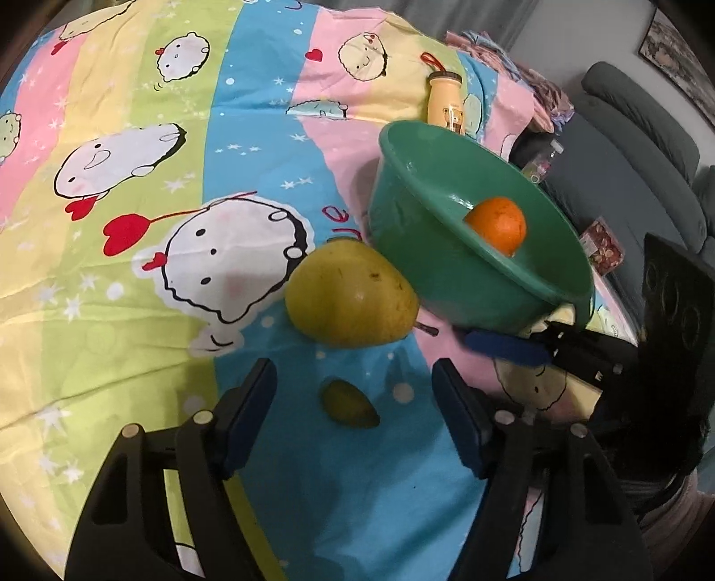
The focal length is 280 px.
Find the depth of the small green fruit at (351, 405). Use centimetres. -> The camera is separated from the small green fruit at (351, 405) by 12.2cm.
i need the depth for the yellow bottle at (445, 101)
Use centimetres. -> The yellow bottle at (445, 101) has a depth from the camera of 37.4cm.
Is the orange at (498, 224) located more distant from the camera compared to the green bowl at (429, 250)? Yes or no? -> yes
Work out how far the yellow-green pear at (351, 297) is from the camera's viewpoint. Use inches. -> The range from the camera to the yellow-green pear at (351, 297) is 4.6in.
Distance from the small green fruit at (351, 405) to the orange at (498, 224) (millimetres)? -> A straight line from the orange at (498, 224) to the small green fruit at (351, 405) would be 164mm long.
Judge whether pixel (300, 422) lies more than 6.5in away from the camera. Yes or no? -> no
